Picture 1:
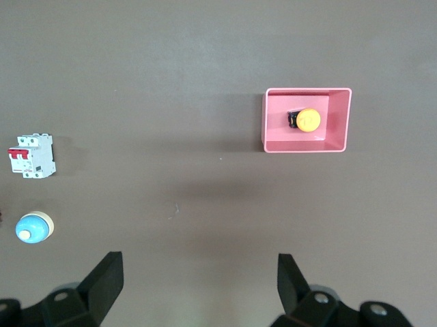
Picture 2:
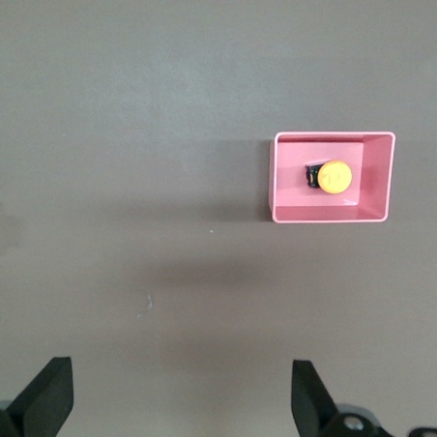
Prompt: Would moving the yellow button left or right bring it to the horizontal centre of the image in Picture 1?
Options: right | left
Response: left

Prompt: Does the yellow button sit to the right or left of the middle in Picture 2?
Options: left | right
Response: right

